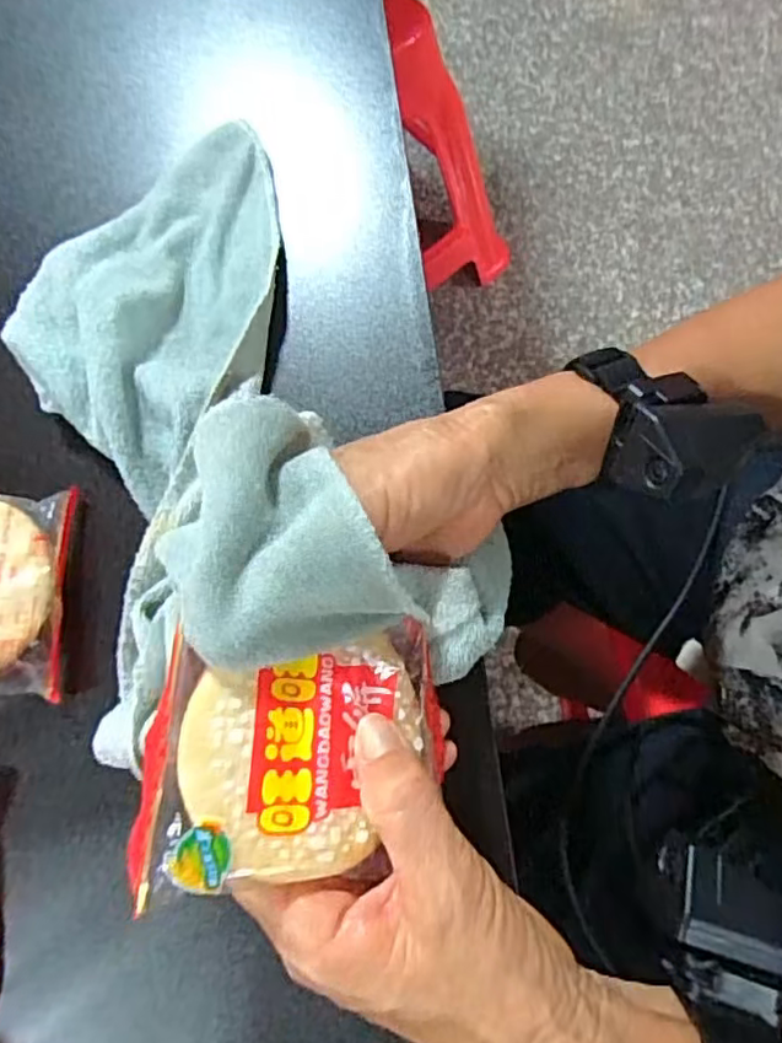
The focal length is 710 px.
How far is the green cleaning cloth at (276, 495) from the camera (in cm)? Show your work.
Endpoints: (194, 144), (342, 644)
Real size ≈ 22.7 cm
Apparent size = √((342 - 194)² + (644 - 144)²) = 521 px
Depth = focal length · real size / apparent size = 710 · 22.7 / 521 = 30.9 cm
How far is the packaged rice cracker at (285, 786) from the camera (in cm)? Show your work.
Endpoints: (141, 769), (445, 769)
Real size ≈ 9.7 cm
Apparent size = 445 - 141 = 304 px
Depth = focal length · real size / apparent size = 710 · 9.7 / 304 = 22.7 cm
